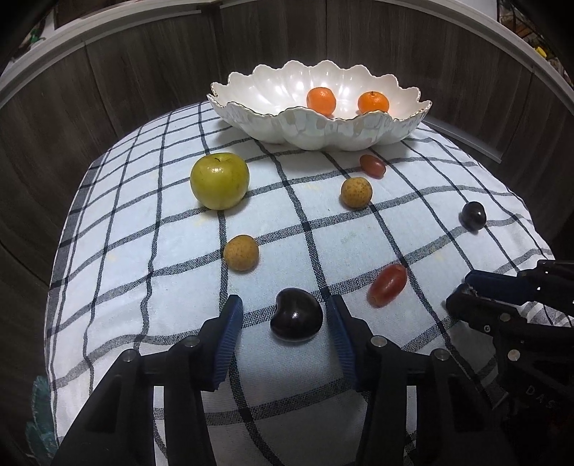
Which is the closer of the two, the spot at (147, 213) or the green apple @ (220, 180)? the green apple @ (220, 180)
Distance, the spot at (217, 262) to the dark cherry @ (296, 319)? 73 mm
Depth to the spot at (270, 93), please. 302 mm
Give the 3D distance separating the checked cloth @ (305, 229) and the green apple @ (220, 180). 72 mm
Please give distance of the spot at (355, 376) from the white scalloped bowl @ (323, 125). 171 mm
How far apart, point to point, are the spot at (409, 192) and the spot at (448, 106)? 495 mm
